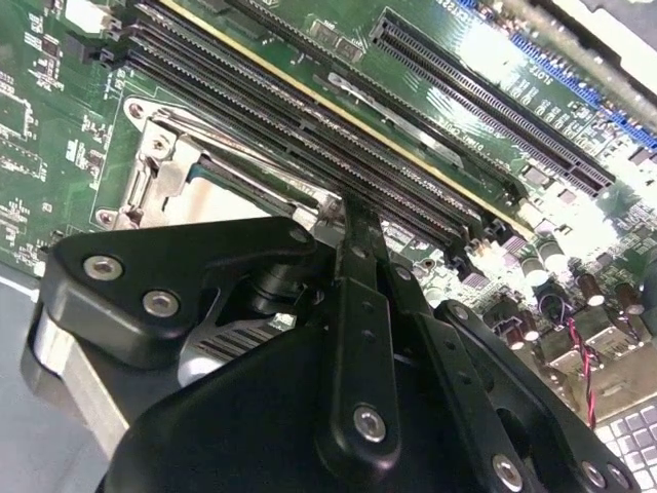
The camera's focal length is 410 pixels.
Estimate how far from the lens the point at (380, 227) is.
14.5 centimetres
Estimate how far from the lens the point at (486, 117) is.
12.3 centimetres
Estimate how far from the lens the point at (219, 60) is.
13.1 centimetres
Estimate how far from the lens the point at (604, 217) is.
14.9 centimetres
Estimate how far from the lens the point at (326, 385) is.
7.0 centimetres
Estimate how far from the lens the point at (55, 59) is.
14.0 centimetres
What's the depth of the point at (578, 340) in this frame?
15.3 centimetres
